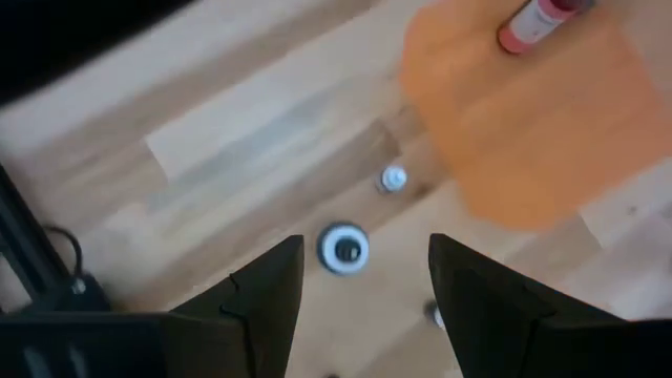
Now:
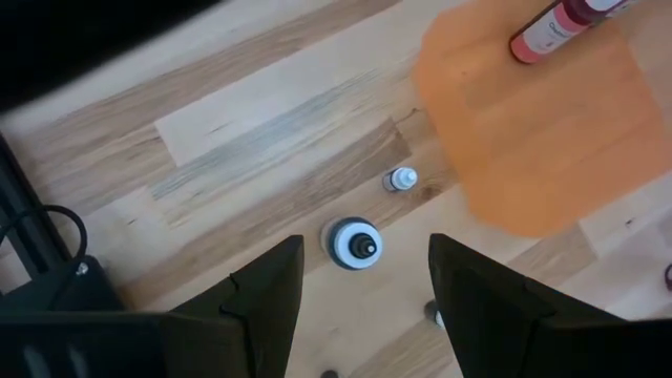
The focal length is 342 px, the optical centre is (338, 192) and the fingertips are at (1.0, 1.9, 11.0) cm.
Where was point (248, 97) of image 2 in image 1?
[236, 106]
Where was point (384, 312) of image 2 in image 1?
[382, 314]
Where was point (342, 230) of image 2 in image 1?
[328, 236]
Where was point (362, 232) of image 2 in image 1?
[348, 236]
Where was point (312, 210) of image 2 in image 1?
[305, 215]
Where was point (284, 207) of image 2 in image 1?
[276, 214]
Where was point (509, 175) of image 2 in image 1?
[504, 169]
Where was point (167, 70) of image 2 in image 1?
[154, 85]
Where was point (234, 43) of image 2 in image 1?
[221, 51]
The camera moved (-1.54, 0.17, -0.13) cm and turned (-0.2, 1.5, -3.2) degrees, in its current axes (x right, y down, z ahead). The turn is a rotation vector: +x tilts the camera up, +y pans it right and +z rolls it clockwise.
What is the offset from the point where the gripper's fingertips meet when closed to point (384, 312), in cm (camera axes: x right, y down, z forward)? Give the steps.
Same point in image 1: (382, 314)
Lens distortion: small
Corrected for the turn = (382, 314) rotated by (0.2, -1.5, 3.2) degrees = (366, 314)
Disparity in x = 366 - 384 = -18 px
Pixels from centre = 366 - 338 = 28 px
Depth = (focal length · move right - pixels from centre · move ahead) / disparity = (342 · (-1.54) - 28 · (-0.13)) / (-18) = (-526.68 - (-3.64)) / (-18) = -523.04 / (-18) = 29.1 cm
Right of the camera = (x - centre x) · depth / focal length = (384 - 338) · 29.1 / 342 = 3.9 cm
Down from the camera = (y - centre y) · depth / focal length = (312 - 192) · 29.1 / 342 = 10.2 cm
Offset = (right, down, depth) - fingertips = (3.9, 10.2, 29.1) - (1.0, 1.9, 11.0) = (2.9, 8.3, 18.1) cm
Would closing now pinch that exact spot? no
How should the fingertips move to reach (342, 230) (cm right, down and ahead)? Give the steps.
Same point in image 1: (328, 236)
Lens distortion: small
Corrected for the turn = (328, 236) rotated by (0.2, -1.5, 3.2) degrees = (317, 234)
Disparity in x = 317 - 342 = -25 px
Pixels from centre = 317 - 338 = -21 px
Depth = (focal length · move right - pixels from centre · move ahead) / disparity = (342 · (-1.54) - (-21) · (-0.13)) / (-25) = (-526.68 - 2.73) / (-25) = -529.41 / (-25) = 21.2 cm
Right of the camera = (x - centre x) · depth / focal length = (342 - 338) · 21.2 / 342 = 0.2 cm
Down from the camera = (y - centre y) · depth / focal length = (230 - 192) · 21.2 / 342 = 2.4 cm
Offset = (right, down, depth) - fingertips = (0.2, 2.4, 21.2) - (1.0, 1.9, 11.0) = (-0.8, 0.5, 10.2) cm
Would closing now pinch that exact spot? no
